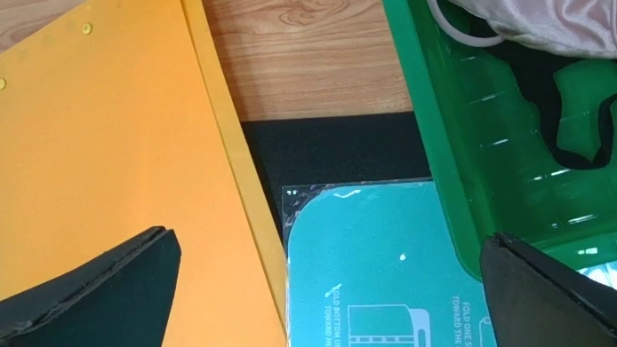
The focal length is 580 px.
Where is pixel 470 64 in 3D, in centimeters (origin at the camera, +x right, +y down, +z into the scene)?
(8.9, -6.0, 30.9)

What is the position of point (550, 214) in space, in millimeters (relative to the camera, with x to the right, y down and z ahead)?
(124, 21, 288)

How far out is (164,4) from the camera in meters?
0.375

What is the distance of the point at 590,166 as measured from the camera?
28.1 cm

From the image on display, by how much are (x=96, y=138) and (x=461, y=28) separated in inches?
9.59

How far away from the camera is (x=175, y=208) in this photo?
1.167ft

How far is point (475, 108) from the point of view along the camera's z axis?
306 millimetres

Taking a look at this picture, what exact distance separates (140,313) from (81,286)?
2.4 centimetres

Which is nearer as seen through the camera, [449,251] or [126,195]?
[449,251]

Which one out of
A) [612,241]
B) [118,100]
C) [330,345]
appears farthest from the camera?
[118,100]

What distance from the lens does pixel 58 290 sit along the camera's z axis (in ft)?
0.327

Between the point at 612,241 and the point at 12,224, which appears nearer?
the point at 612,241

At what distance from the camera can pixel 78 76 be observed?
1.303ft

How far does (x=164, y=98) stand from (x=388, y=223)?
0.163m

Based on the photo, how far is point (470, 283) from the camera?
0.299m

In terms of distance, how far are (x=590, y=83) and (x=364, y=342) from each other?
18.0cm

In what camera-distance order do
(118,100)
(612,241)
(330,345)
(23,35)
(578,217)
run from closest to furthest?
(612,241)
(578,217)
(330,345)
(118,100)
(23,35)

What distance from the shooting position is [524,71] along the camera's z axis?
294mm

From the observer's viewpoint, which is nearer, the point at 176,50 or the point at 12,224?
the point at 176,50

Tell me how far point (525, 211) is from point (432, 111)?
81 millimetres

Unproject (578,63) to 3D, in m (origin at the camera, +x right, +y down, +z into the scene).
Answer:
(0.139, -0.057, 0.289)

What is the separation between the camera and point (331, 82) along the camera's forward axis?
13.71 inches

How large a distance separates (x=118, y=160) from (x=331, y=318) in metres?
0.172
